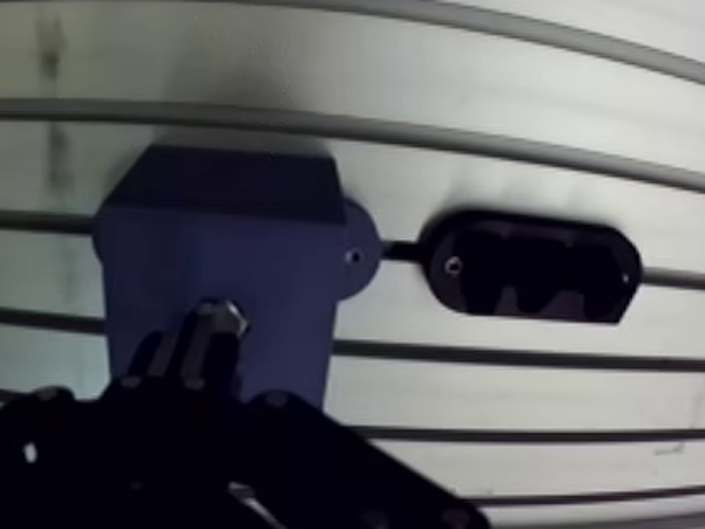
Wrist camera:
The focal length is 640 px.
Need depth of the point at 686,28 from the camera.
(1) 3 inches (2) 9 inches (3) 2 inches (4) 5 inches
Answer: 2
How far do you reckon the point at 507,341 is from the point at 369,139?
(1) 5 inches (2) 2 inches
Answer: 1
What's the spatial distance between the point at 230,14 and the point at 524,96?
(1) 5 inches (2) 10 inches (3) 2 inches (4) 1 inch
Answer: 1
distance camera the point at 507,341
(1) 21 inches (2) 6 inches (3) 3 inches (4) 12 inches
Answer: 4
